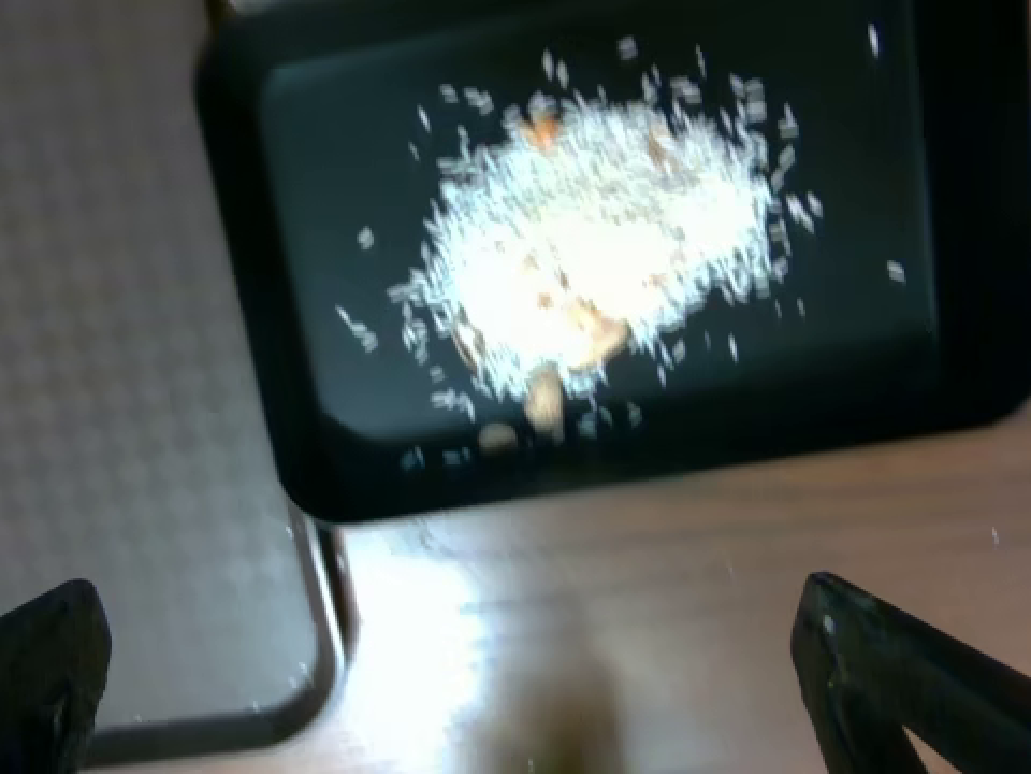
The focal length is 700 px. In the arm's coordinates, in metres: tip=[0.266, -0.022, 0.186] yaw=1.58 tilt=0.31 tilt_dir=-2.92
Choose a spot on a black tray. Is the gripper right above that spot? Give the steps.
Black tray: at (879, 357)
Where the gripper would land: (470, 409)
Error right in the picture ≈ 0.161 m
Error up in the picture ≈ 0.024 m
Picture right, in the arm's axes = (cos(yaw), sin(yaw)) = (cos(1.58), sin(1.58)) = (-0.009, 1.000)
Picture up, in the arm's axes = (-sin(yaw), cos(yaw)) = (-1.000, -0.009)
Move = error right × picture right + error up × picture up = 0.161 × (-0.009, 1.000) + 0.024 × (-1.000, -0.009) = (-0.025, 0.161) m
Goal = tip + move = (0.266, -0.022) + (-0.025, 0.161) = (0.241, 0.139) m
Distance to move = √((-0.025)² + 0.161²) = 0.163 m
Lined up (within 0.02 m)? 0.163 ≥ 0.02, so no
